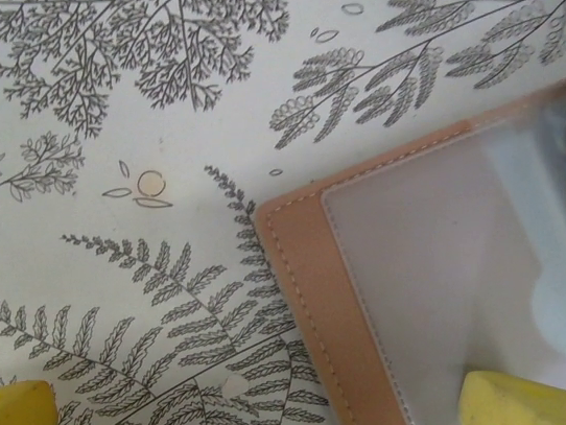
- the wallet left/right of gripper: right
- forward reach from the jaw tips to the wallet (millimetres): 22
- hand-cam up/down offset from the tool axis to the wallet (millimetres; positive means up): 23
